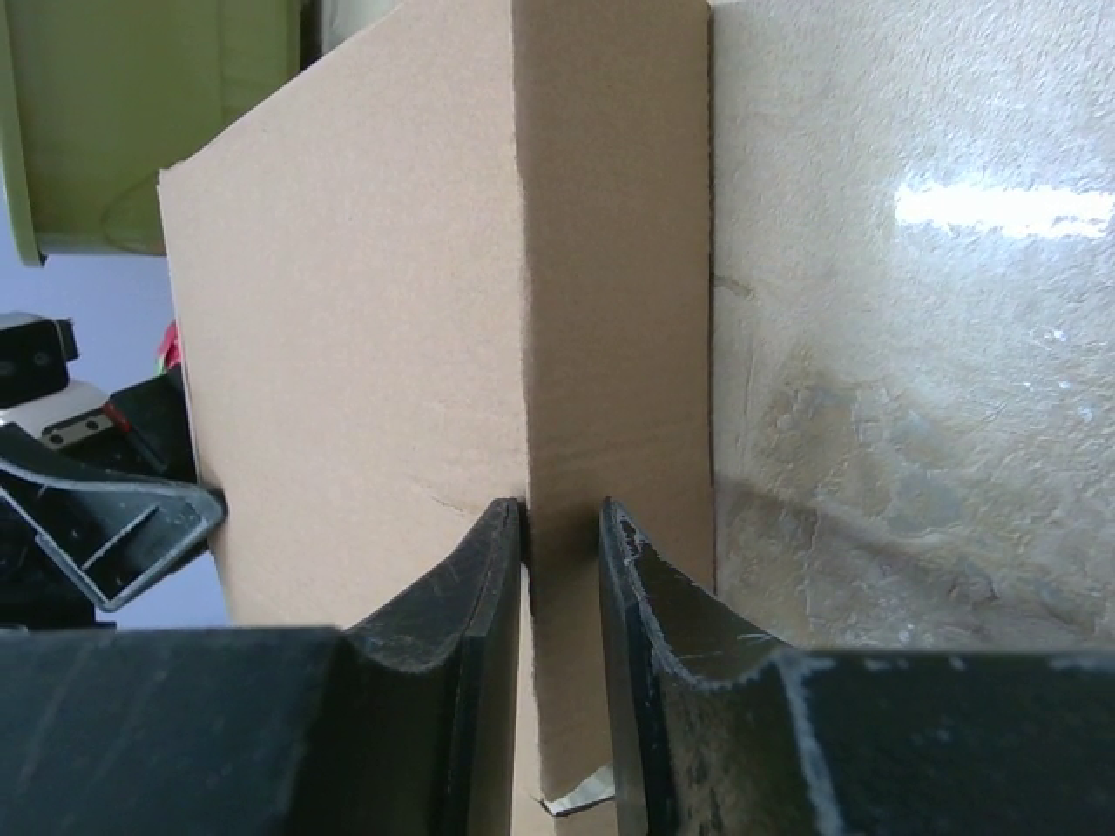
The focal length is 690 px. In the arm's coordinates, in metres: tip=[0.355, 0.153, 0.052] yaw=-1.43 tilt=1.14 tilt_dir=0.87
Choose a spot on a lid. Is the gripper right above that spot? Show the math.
Lid: pixel (25, 248)
Spot straight below the gripper: (670, 493)
Error right in the picture ≈ -0.379 m
Error up in the picture ≈ 0.088 m
Picture right, in the arm's axes = (cos(yaw), sin(yaw)) = (cos(-1.43), sin(-1.43)) = (0.140, -0.990)
Picture up, in the arm's axes = (-sin(yaw), cos(yaw)) = (0.990, 0.140)
Move = error right · picture right + error up · picture up = -0.379 · (0.140, -0.990) + 0.088 · (0.990, 0.140) = (0.034, 0.388) m
Target = tip + move = (0.355, 0.153) + (0.034, 0.388) = (0.389, 0.541) m
Distance to move = √(0.034² + 0.388²) = 0.389 m
Lined up (within 0.02 m)? 0.389 ≥ 0.02, so no
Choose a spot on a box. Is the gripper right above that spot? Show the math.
Box: pixel (439, 253)
Spot straight below the gripper: (670, 493)
Error right in the picture ≈ -0.019 m
Error up in the picture ≈ 0.055 m
Picture right, in the arm's axes = (cos(yaw), sin(yaw)) = (cos(-1.43), sin(-1.43)) = (0.140, -0.990)
Picture up, in the arm's axes = (-sin(yaw), cos(yaw)) = (0.990, 0.140)
Move = error right · picture right + error up · picture up = -0.019 · (0.140, -0.990) + 0.055 · (0.990, 0.140) = (0.052, 0.027) m
Target = tip + move = (0.355, 0.153) + (0.052, 0.027) = (0.407, 0.180) m
Distance to move = √(0.052² + 0.027²) = 0.059 m
Lined up (within 0.02 m)? 0.059 ≥ 0.02, so no
